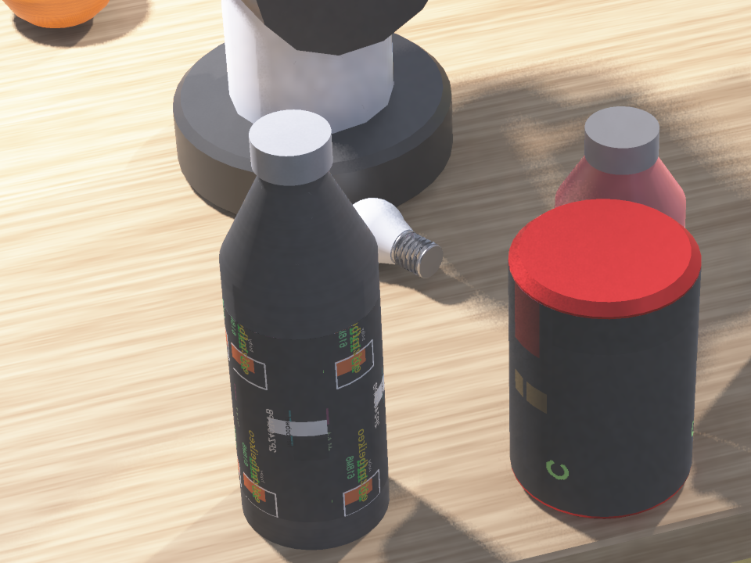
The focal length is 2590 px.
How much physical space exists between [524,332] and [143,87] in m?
0.368

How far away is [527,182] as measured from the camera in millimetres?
1219

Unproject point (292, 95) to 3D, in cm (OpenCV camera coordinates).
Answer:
(-3.8, -8.5, 118.1)

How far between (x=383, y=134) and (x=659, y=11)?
0.700 ft

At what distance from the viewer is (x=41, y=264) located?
118.2cm

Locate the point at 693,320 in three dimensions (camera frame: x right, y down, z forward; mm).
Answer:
(122, 15, 993)

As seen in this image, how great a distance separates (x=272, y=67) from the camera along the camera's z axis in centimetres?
117.6

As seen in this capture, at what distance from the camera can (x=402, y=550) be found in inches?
40.29

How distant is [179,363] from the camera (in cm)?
112.2

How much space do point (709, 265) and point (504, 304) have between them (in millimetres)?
96

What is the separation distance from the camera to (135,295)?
1.161 metres

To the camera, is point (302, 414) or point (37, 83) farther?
point (37, 83)

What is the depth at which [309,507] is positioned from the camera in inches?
39.81

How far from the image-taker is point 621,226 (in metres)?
1.004

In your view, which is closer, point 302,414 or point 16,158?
point 302,414

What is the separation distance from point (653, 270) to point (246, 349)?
0.157m

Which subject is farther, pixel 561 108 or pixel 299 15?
pixel 561 108

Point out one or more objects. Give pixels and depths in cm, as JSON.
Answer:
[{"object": "bulb", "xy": [399, 238], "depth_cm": 115.0}, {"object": "bottle", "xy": [304, 344], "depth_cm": 96.2}]
